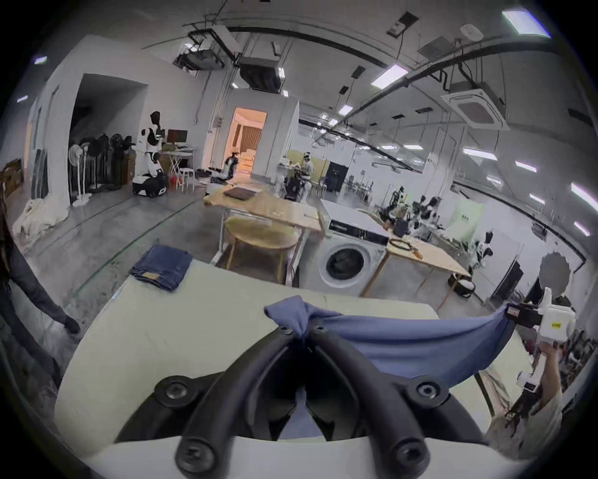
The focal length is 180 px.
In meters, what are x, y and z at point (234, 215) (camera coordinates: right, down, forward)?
(-0.705, -0.262, 1.827)

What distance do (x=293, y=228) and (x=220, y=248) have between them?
829 millimetres

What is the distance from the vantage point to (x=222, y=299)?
0.720 m

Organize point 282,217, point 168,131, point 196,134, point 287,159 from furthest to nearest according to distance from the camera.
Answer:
point 287,159
point 196,134
point 168,131
point 282,217

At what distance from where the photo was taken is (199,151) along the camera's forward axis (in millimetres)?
4498

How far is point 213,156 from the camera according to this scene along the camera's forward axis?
526.9 centimetres

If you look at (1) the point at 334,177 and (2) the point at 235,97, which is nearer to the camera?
(2) the point at 235,97

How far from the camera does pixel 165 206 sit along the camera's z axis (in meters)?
2.373

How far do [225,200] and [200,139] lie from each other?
187.46 inches

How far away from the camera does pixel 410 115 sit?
6.013 metres

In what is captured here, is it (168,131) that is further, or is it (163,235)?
(168,131)

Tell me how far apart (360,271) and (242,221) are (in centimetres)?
126.6

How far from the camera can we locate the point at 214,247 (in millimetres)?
1897

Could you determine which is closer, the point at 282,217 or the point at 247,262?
the point at 282,217

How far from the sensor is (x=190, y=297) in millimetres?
650

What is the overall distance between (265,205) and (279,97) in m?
5.320

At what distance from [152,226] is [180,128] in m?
3.973

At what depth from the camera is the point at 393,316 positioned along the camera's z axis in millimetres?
944

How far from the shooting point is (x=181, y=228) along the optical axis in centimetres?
201.4

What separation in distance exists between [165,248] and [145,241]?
1294 mm

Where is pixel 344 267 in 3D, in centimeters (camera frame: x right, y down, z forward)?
(41.0, 24.8, 157.1)

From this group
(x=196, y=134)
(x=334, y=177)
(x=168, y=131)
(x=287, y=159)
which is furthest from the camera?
(x=334, y=177)

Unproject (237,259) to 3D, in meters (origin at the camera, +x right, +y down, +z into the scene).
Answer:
(-0.668, 0.208, 1.850)
